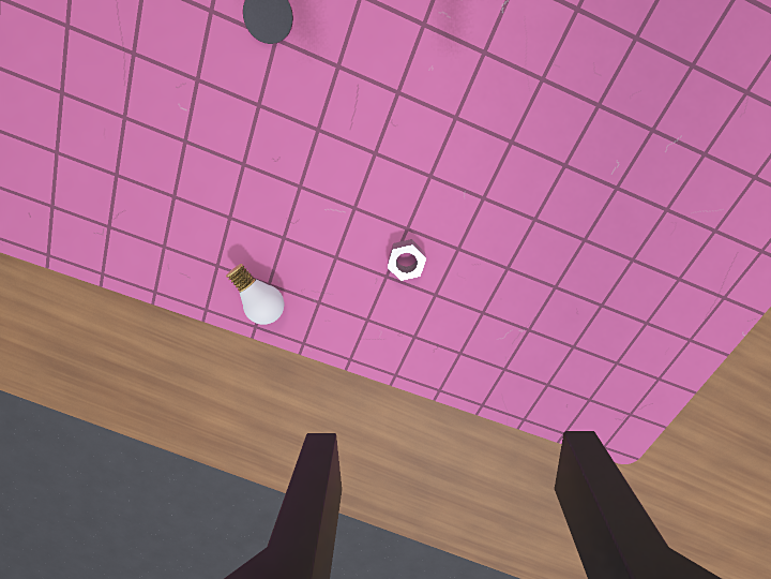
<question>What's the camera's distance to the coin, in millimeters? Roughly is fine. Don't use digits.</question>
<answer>Two hundred fourteen millimetres.</answer>
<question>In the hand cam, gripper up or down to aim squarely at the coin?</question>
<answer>Up.</answer>
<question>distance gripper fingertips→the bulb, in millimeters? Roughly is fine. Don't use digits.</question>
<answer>One hundred seventy-three millimetres.</answer>
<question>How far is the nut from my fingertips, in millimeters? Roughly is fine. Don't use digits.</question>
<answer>One hundred fifty-nine millimetres.</answer>
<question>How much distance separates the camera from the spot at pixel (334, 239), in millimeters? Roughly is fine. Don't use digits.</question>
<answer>Two hundred sixty-one millimetres.</answer>
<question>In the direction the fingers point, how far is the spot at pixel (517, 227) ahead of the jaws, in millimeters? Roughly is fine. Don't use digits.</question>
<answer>One hundred sixty-four millimetres.</answer>
